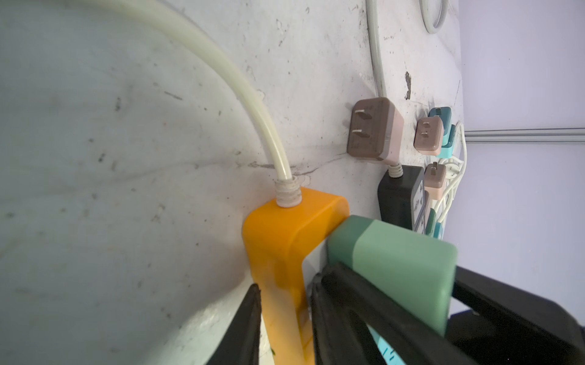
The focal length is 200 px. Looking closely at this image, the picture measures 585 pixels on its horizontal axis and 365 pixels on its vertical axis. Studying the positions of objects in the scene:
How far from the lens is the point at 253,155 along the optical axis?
0.331 feet

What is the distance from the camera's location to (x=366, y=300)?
0.077 meters

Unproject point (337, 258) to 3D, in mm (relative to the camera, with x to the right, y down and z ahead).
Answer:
(22, 34, 93)

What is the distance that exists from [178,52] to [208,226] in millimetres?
63

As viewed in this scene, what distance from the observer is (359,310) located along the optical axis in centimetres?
8.0

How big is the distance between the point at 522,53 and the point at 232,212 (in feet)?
2.329

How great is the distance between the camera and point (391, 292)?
0.077 metres

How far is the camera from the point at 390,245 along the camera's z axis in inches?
3.25

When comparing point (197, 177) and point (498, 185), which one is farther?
point (498, 185)

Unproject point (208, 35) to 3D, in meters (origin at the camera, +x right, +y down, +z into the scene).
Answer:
(-0.031, -0.052, 0.079)

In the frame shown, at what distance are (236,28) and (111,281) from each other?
0.329 ft

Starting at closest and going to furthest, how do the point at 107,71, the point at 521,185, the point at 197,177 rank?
the point at 107,71, the point at 197,177, the point at 521,185

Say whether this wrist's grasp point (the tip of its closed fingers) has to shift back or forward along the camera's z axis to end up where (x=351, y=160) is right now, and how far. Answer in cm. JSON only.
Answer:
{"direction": "forward", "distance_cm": 7.6}

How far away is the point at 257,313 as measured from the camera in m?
0.080

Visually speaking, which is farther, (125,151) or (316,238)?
(316,238)

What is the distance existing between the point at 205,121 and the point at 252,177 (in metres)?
0.032

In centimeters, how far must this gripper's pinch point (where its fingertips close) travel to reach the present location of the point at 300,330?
1.3

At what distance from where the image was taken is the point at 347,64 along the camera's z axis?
0.149 metres

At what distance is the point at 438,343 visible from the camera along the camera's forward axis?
2.59 inches

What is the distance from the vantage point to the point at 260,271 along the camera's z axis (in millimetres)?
98

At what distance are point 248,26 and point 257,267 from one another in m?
0.104

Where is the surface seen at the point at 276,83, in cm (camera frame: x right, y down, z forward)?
(-0.6, -4.6, 10.5)

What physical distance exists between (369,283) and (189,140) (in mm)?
88

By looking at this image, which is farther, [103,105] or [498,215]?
[498,215]

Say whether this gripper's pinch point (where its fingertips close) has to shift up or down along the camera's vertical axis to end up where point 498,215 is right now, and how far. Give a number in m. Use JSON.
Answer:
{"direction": "down", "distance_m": 0.054}

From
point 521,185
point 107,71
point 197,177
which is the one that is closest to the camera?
point 107,71

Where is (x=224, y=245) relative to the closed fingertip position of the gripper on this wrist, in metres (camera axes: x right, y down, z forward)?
(-0.029, -0.022, 0.001)
